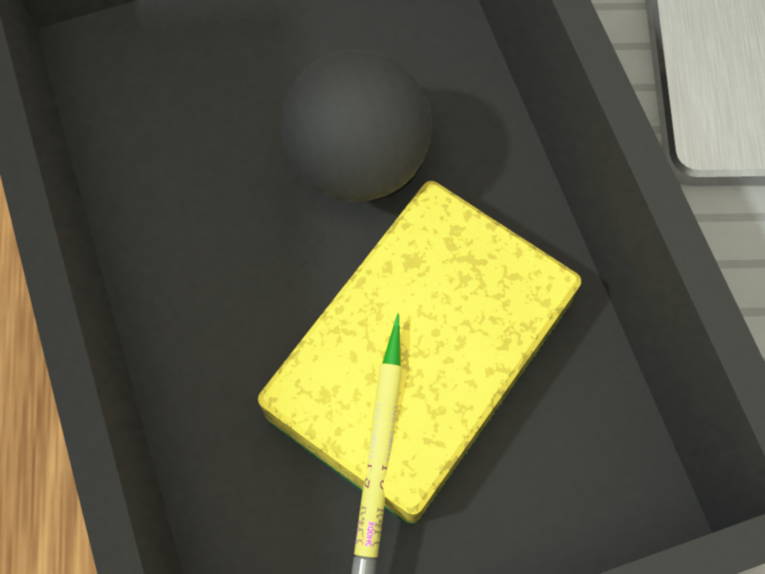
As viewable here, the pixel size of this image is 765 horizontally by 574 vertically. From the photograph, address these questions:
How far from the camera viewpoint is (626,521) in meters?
0.373

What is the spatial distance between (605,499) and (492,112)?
0.156 m

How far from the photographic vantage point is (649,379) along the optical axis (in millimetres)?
385

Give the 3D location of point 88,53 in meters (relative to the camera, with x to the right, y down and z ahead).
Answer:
(-0.119, -0.094, 0.438)

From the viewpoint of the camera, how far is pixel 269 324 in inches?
15.66

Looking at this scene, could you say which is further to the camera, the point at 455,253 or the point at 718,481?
the point at 455,253

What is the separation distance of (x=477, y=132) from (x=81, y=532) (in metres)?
0.209

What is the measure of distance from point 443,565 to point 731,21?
0.793 feet

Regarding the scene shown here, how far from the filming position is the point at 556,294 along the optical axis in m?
0.370

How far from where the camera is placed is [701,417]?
347mm

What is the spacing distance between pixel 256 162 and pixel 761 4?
8.33 inches

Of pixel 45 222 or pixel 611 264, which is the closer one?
pixel 45 222

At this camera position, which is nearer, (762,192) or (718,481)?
(718,481)

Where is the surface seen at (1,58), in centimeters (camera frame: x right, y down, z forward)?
(-12.4, -7.5, 35.4)

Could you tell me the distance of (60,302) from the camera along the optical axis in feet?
1.065

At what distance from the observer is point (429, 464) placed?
0.350m

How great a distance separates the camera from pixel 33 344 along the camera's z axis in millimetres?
400

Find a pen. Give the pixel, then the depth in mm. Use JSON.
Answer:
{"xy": [378, 456], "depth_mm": 349}
